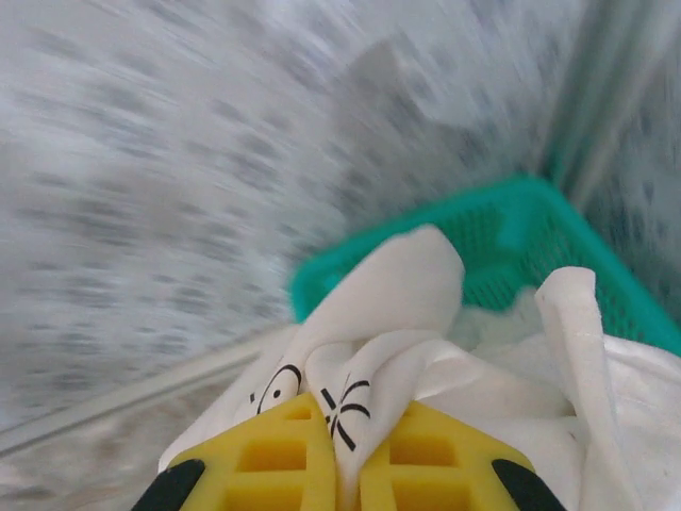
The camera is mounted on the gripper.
At what distance from the camera does the teal basket @ (x=511, y=229) appear? In centimeters, please. Return JSON. Answer: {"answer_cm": 41.5}
What is the distance between point (x=612, y=223) and point (x=61, y=296), measured point to point? In centimeters, please. Return JSON. Answer: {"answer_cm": 48.1}
Quick one: depth of point (x=88, y=187)? In centimeters, please. Return JSON. Answer: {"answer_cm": 26.5}
More than 25 centimetres between the camera and point (x=61, y=296)? Return JSON. Answer: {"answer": true}
how far apart the teal basket @ (x=511, y=229) and point (x=72, y=380)
In centimeters, please. Return JSON. Answer: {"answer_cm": 49.1}
What's the distance from my viewpoint to point (x=176, y=181)? In centimeters, please. Return JSON. Answer: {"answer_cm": 28.3}
